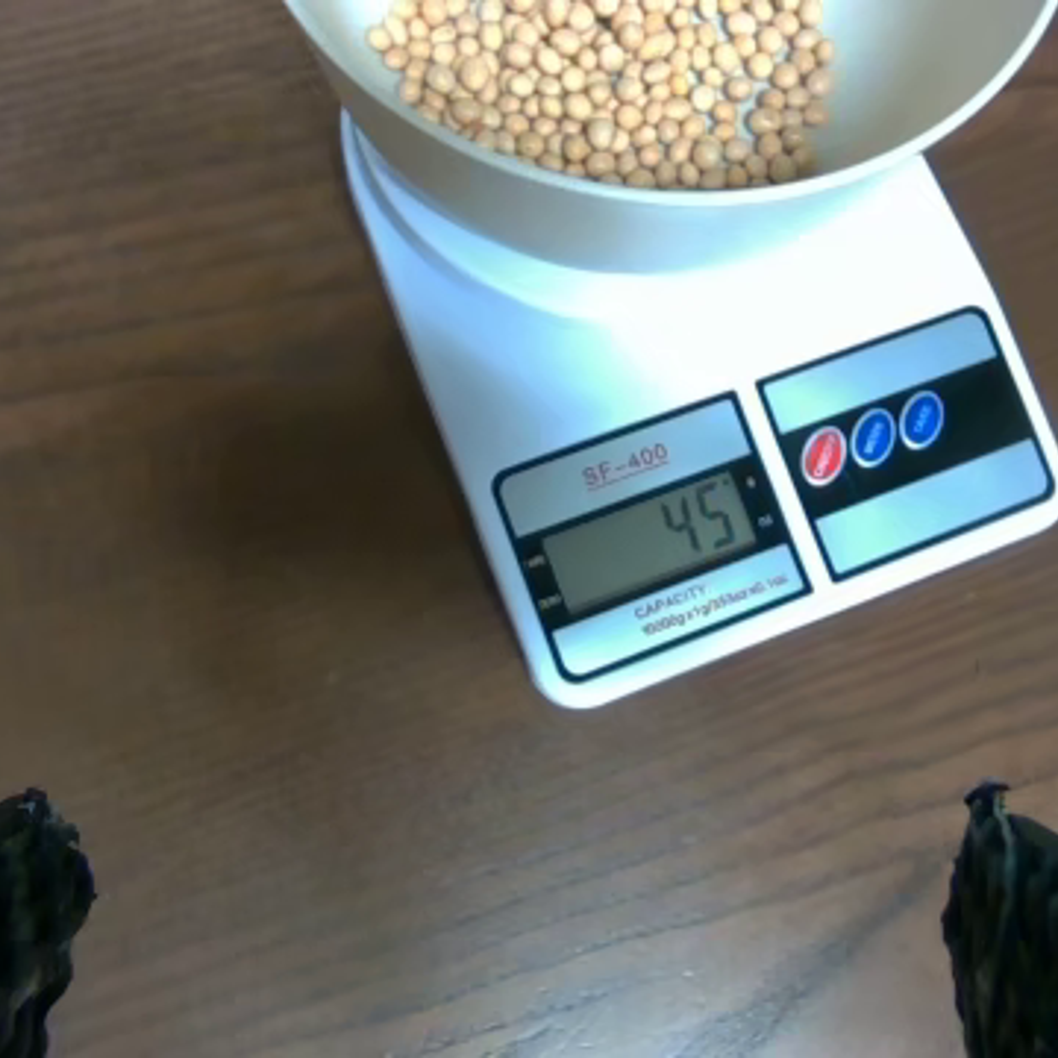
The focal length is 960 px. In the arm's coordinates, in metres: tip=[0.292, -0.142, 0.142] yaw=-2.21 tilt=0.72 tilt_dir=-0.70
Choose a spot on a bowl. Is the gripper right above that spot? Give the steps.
Bowl: at (671, 133)
Going straight down, the gripper lands at: (487, 819)
Gap right in the picture ≈ 0.042 m
Gap up in the picture ≈ 0.163 m
Picture right, in the arm's axes = (cos(yaw), sin(yaw)) = (cos(-2.21), sin(-2.21)) = (-0.597, -0.803)
Picture up, in the arm's axes = (-sin(yaw), cos(yaw)) = (0.803, -0.597)
Move = gap right × picture right + gap up × picture up = 0.042 × (-0.597, -0.803) + 0.163 × (0.803, -0.597) = (0.106, -0.131) m
Goal = tip + move = (0.292, -0.142) + (0.106, -0.131) = (0.398, -0.273) m
Distance to move = √(0.106² + (-0.131)²) = 0.169 m
Lined up (within 0.02 m)? 0.169 ≥ 0.02, so no
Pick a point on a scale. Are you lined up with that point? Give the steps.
Scale: at (709, 501)
Going straight down, the gripper lands at: (487, 819)
Gap right in the picture ≈ 0.055 m
Gap up in the picture ≈ 0.078 m
Picture right, in the arm's axes = (cos(yaw), sin(yaw)) = (cos(-2.21), sin(-2.21)) = (-0.597, -0.803)
Picture up, in the arm's axes = (-sin(yaw), cos(yaw)) = (0.803, -0.597)
Move = gap right × picture right + gap up × picture up = 0.055 × (-0.597, -0.803) + 0.078 × (0.803, -0.597) = (0.030, -0.091) m
Goal = tip + move = (0.292, -0.142) + (0.030, -0.091) = (0.322, -0.233) m
Distance to move = √(0.030² + (-0.091)²) = 0.096 m
Lined up (within 0.02 m)? 0.096 ≥ 0.02, so no
